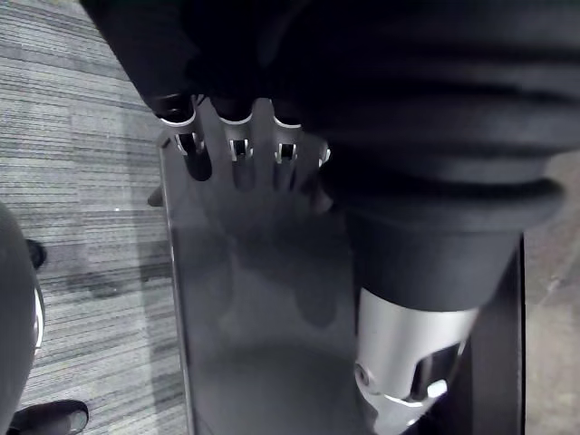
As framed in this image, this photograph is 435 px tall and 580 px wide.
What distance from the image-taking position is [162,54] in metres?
0.06

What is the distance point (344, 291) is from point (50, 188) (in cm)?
57.5

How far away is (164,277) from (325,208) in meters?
0.54

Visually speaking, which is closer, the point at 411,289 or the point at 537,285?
the point at 411,289

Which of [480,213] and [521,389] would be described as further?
[521,389]

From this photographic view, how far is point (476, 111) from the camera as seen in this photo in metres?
0.04

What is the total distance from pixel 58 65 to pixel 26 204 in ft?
0.84

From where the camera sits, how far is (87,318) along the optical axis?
0.52 metres

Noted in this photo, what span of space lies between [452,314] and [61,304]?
2.111ft

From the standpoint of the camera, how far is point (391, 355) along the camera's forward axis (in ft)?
0.24

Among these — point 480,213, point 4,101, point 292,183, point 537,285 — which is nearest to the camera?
point 480,213

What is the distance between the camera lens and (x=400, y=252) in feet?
0.20

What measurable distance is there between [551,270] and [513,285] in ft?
0.04

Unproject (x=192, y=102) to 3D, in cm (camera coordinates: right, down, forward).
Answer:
(-3.9, -4.5, 10.1)

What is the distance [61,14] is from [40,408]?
71.4 centimetres

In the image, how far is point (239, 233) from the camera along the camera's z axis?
262 mm

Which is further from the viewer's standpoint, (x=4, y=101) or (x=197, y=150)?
(x=4, y=101)

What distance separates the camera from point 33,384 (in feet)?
1.53

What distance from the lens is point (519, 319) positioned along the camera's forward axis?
9.1cm

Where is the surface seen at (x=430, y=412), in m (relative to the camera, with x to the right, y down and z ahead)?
(0.059, 0.084, 0.120)

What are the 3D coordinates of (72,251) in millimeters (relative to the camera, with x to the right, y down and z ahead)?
(-412, 51, 501)

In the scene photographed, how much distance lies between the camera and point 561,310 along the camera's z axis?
83 mm

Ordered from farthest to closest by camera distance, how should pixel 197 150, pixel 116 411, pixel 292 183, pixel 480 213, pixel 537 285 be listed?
pixel 116 411 → pixel 292 183 → pixel 197 150 → pixel 537 285 → pixel 480 213
